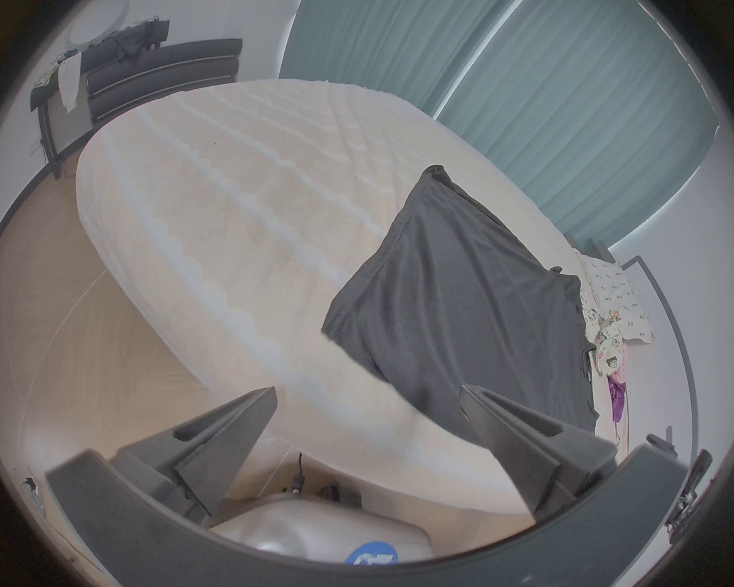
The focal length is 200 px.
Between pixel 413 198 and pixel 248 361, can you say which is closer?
pixel 248 361

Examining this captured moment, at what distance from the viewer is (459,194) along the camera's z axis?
0.350 meters

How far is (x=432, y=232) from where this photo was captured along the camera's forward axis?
238 millimetres

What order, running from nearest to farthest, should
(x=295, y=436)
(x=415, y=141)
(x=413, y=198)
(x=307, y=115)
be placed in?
(x=295, y=436) < (x=413, y=198) < (x=307, y=115) < (x=415, y=141)

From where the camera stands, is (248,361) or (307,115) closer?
(248,361)

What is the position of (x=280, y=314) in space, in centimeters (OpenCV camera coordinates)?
(-5.9, 1.4, 13.0)

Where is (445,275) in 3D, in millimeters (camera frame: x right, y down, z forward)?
(85, -19, 205)

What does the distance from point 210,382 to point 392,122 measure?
2.316 feet

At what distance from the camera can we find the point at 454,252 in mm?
236

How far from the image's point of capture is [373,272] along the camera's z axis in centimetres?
17.2

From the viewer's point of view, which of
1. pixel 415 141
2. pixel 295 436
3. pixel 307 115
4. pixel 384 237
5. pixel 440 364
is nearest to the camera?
pixel 295 436

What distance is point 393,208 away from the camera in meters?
0.237

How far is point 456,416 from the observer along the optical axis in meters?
0.137

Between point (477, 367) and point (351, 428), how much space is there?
0.124 metres

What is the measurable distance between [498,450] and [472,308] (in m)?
0.163

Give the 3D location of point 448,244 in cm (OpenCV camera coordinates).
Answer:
(10.4, -6.2, 24.0)

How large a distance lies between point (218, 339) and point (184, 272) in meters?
0.059

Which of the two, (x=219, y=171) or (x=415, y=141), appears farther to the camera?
(x=415, y=141)

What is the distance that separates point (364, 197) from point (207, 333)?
214 millimetres

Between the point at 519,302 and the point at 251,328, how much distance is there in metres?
0.344

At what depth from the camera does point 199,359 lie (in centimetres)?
11.0

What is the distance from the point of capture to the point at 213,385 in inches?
4.29

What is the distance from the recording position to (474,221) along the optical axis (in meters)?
0.301
